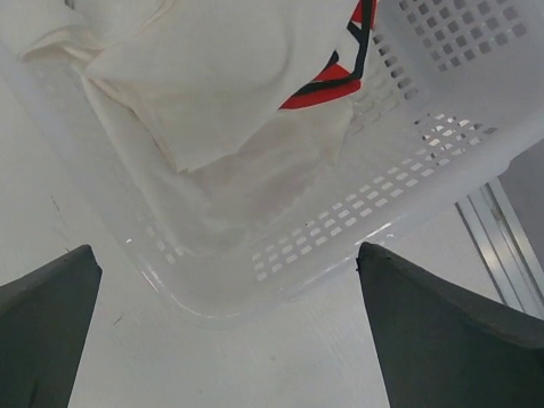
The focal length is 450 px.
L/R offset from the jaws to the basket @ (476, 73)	6.3 inches to the right
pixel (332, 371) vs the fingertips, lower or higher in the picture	lower
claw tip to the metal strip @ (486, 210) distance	11.1 inches
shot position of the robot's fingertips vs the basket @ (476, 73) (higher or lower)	lower
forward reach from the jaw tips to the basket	6.5 inches
